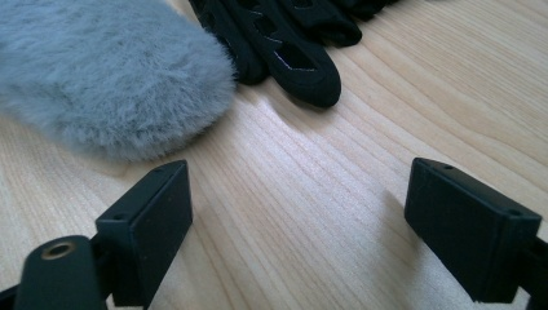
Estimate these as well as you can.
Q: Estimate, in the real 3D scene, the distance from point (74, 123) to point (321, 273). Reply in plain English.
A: distance from point (74, 123) to point (321, 273) is roughly 0.101 metres
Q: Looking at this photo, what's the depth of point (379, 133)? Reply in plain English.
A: The distance from the camera to point (379, 133) is 0.121 metres.
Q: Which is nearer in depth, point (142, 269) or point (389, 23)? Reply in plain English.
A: Comparing how far point (142, 269) and point (389, 23) are from the camera, the nearer is point (142, 269).
